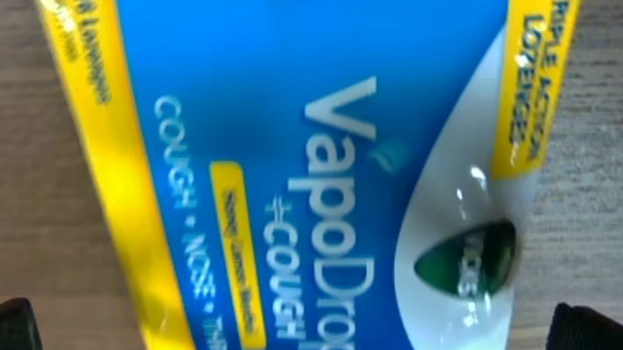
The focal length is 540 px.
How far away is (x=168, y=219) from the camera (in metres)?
0.096

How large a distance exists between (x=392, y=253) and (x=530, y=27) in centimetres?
4.6

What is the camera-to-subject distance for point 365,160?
8.8 centimetres

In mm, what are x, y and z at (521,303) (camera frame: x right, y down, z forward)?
(59, 36, 154)

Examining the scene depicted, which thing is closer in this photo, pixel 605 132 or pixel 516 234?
pixel 516 234

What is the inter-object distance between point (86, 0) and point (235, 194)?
39 mm

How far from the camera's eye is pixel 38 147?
0.123 m

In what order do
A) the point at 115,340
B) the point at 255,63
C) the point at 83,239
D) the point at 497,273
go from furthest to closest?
the point at 115,340
the point at 83,239
the point at 497,273
the point at 255,63

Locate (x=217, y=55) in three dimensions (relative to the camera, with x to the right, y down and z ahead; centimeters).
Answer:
(-1.4, -1.8, 8.0)

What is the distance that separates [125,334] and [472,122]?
0.124 meters

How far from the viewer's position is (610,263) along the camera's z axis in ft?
0.478

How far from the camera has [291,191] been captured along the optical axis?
0.301ft

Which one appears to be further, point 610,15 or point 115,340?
point 115,340

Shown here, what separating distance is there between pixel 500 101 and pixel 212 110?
0.045 meters

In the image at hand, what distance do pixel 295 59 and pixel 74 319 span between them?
0.385ft

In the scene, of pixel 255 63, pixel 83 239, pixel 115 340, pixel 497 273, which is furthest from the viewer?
pixel 115 340

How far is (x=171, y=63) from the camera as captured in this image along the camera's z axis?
80 mm

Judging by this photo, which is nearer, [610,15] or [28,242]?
[610,15]

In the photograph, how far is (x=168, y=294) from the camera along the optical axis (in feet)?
0.350

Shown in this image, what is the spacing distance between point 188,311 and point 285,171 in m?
0.039

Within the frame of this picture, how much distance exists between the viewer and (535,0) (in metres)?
0.074

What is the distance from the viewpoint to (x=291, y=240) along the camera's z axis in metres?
0.098

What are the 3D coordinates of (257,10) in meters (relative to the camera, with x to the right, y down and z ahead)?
(-0.008, -0.024, 0.076)
